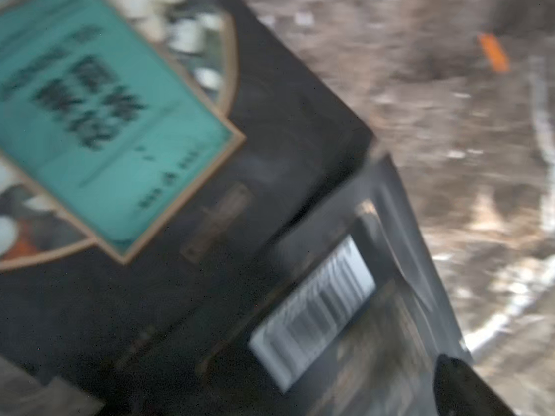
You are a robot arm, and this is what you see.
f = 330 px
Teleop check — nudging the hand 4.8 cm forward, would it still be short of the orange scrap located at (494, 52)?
Yes.
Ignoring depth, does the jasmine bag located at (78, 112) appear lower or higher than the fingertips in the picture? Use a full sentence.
The jasmine bag located at (78, 112) is higher in the picture.
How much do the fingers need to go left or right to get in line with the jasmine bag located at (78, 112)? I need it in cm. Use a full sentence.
The horizontal offset in the image from the tool tip to the jasmine bag located at (78, 112) is 4.6 cm left.
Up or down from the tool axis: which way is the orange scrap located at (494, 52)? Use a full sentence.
In the tool frame, the vertical direction toward the orange scrap located at (494, 52) is up.
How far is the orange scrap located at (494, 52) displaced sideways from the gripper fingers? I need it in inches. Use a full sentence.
Measured sideways from the fingers, the position of the orange scrap located at (494, 52) is 2.6 in right.
